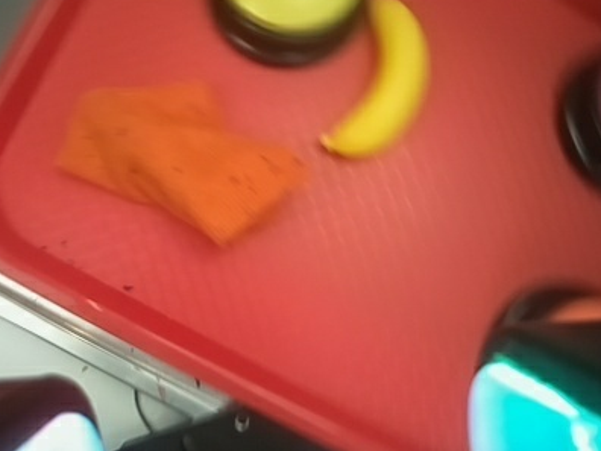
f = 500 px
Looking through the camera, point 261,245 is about 10.4 in away.
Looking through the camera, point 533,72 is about 11.3 in away.
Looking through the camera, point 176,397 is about 10.2 in away.
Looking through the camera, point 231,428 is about 9.6 in away.
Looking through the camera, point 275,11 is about 9.5 in away.
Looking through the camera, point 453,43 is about 11.1 in away.
